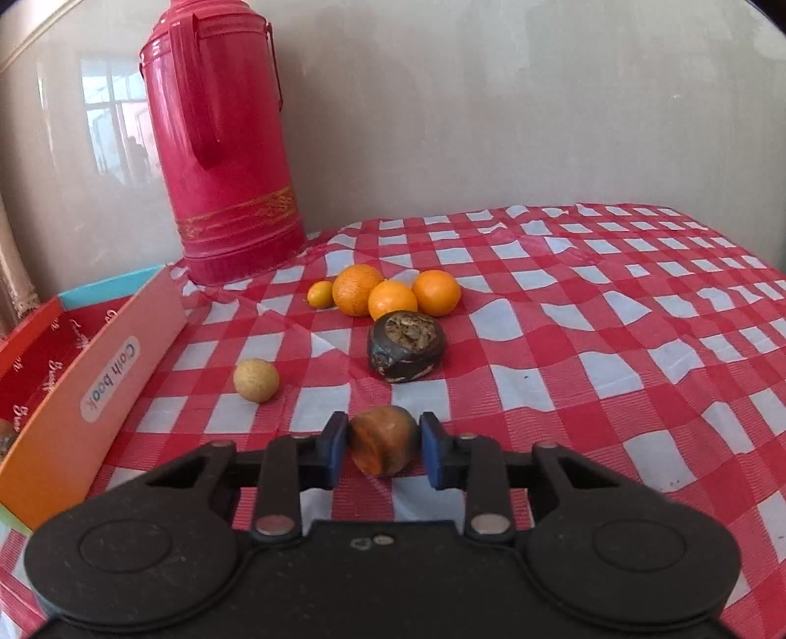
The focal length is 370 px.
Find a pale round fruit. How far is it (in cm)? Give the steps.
Pixel: (256, 380)
Edges: (249, 402), (262, 359)
Apparent span = sqrt((262 - 249)**2 + (402 - 359)**2) = 45 px
Real span ~ 2.5 cm
Depth = focal length * real span / apparent span = 370 * 2.5 / 45 = 20.6 cm
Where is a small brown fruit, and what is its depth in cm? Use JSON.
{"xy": [382, 446], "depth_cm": 12.3}
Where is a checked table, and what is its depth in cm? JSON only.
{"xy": [590, 315], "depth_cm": 22.5}
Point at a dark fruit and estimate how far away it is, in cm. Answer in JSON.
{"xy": [407, 345], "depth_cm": 19.0}
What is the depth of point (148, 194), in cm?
43.6
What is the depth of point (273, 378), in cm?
19.3
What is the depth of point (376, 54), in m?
0.360
